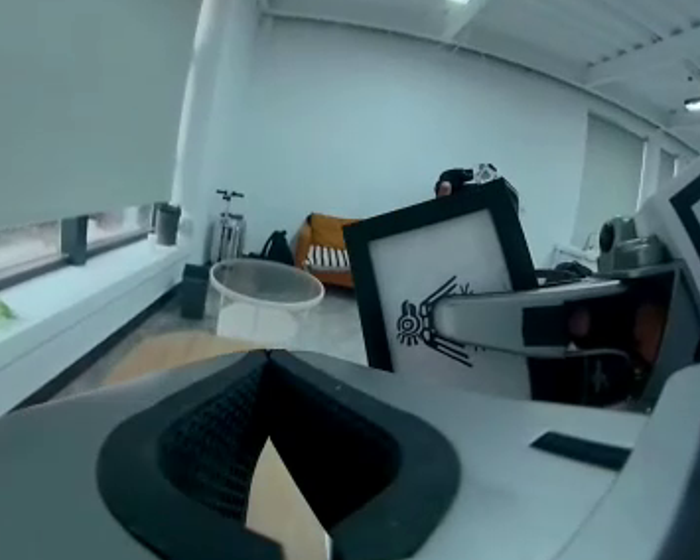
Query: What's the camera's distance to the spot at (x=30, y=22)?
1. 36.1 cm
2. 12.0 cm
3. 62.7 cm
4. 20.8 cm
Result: 1
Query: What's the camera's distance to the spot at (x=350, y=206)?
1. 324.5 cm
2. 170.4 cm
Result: 1
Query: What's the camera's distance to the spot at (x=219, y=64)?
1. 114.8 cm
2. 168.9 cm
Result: 2
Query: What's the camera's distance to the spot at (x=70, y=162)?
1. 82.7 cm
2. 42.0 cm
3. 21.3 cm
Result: 1
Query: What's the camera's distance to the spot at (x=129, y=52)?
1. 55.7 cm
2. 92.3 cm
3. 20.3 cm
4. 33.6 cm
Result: 2
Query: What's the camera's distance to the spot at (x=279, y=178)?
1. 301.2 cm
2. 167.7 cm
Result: 1
